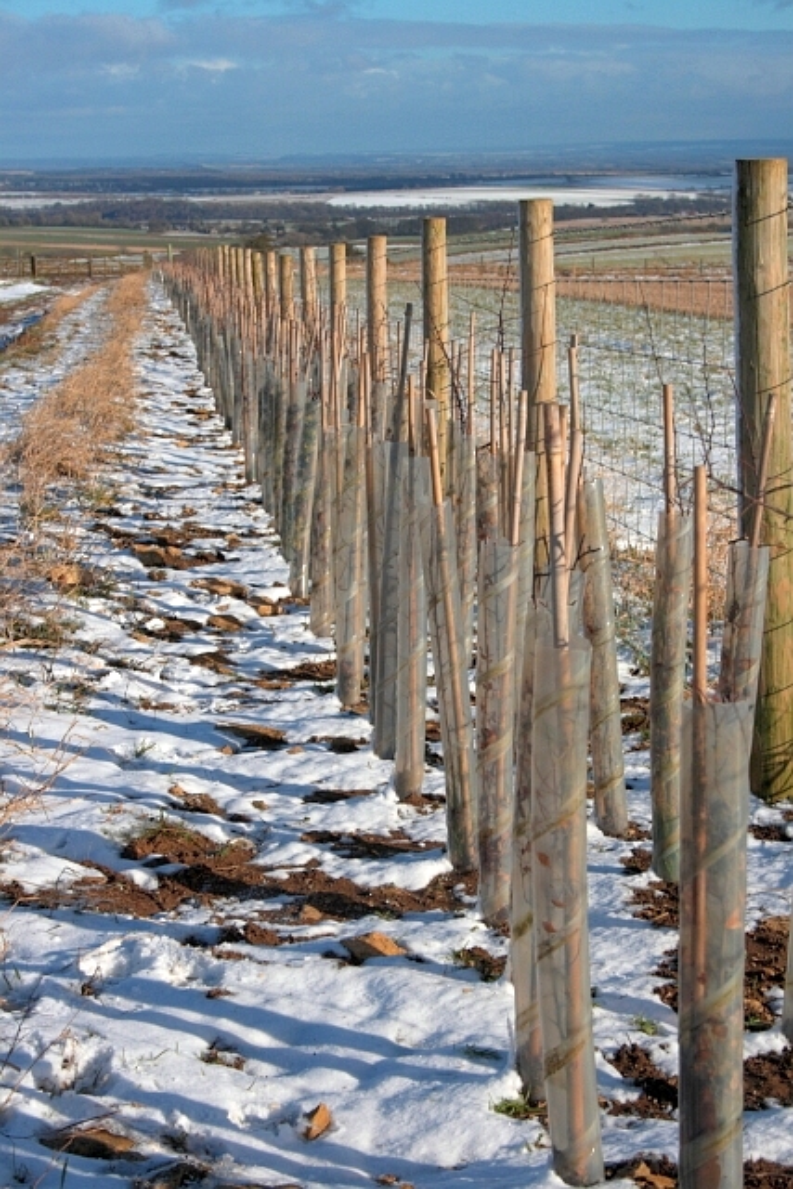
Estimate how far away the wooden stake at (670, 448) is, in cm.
367.4
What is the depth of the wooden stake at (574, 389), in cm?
387.5
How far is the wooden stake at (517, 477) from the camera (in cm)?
359.6
